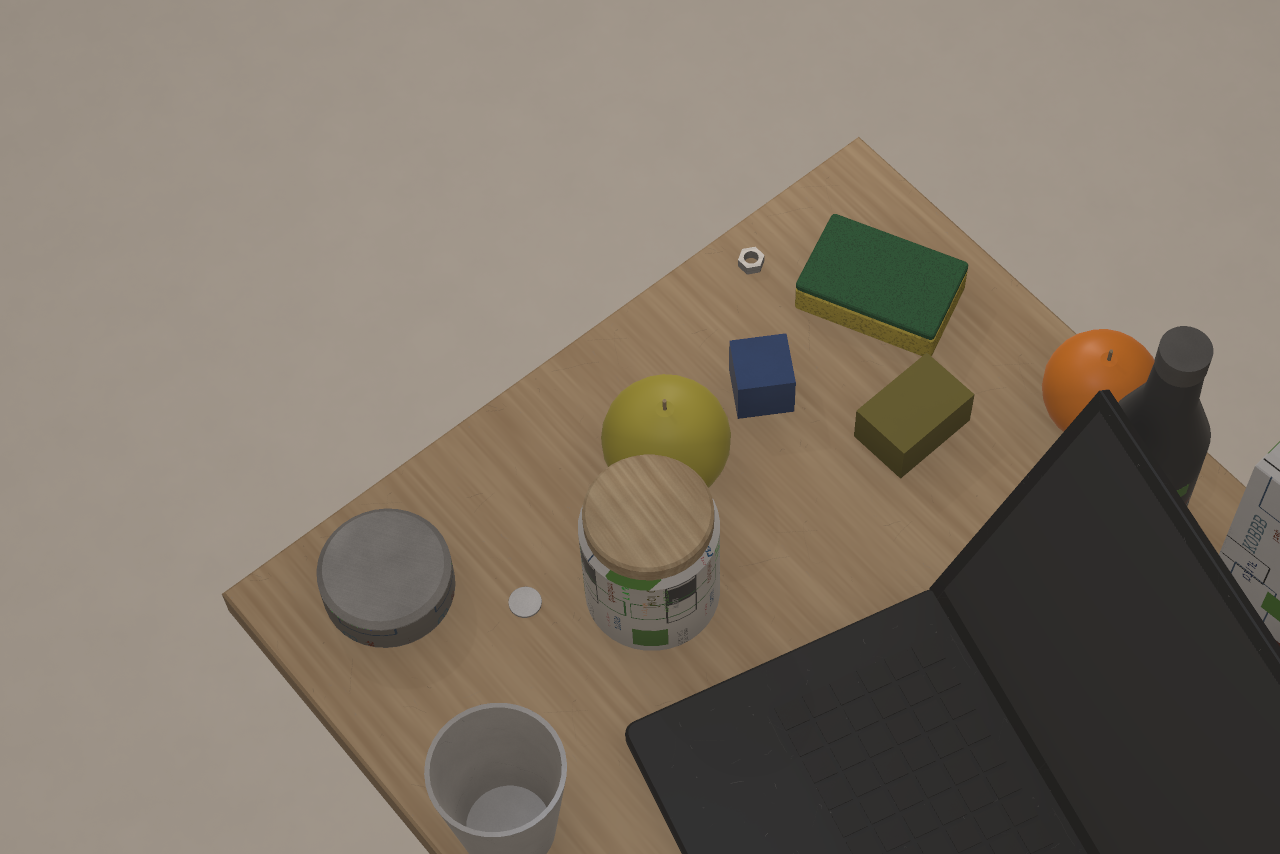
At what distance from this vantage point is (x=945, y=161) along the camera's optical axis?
281.3 centimetres

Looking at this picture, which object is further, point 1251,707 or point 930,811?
point 930,811

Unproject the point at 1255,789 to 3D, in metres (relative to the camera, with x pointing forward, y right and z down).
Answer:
(1.303, 0.337, 0.198)

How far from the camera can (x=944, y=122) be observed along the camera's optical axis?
2.841 metres

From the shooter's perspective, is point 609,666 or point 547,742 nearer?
point 547,742

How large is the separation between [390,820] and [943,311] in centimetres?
107.6

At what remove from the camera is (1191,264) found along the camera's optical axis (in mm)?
2731

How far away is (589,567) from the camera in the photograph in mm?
1433

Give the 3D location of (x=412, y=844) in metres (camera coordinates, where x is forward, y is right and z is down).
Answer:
(2.416, -0.231, 0.423)

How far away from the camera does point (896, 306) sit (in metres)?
1.583

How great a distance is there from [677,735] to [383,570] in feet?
0.694

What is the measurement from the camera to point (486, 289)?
9.000ft

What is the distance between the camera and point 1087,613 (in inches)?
54.80

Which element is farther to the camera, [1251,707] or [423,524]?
[423,524]

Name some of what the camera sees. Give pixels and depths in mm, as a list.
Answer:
- cup (498,779): 1445 mm
- block (762,376): 1551 mm

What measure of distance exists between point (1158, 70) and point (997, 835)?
1650 millimetres

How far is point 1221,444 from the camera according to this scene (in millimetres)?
2615

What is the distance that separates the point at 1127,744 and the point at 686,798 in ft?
0.866
